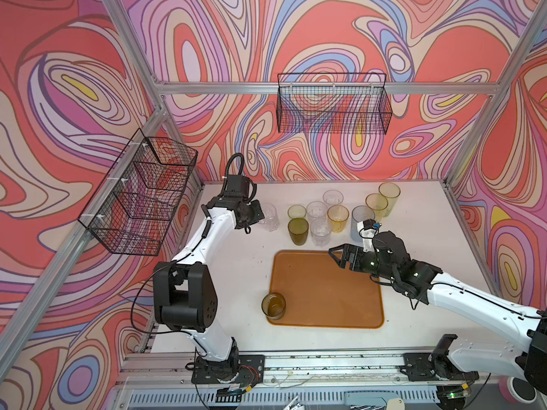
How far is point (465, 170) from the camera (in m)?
1.16
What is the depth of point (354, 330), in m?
0.83
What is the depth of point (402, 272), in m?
0.61
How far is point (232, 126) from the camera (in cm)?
104.6
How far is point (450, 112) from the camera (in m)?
1.01
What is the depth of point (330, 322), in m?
0.84
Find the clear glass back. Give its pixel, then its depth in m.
(331, 197), 1.125 m
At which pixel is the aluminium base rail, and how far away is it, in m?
(162, 369), 0.767 m
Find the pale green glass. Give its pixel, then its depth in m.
(294, 211), 1.038 m
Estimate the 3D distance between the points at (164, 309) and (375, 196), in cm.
76.8
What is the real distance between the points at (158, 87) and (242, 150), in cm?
36.9
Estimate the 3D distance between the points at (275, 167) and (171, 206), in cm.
56.2
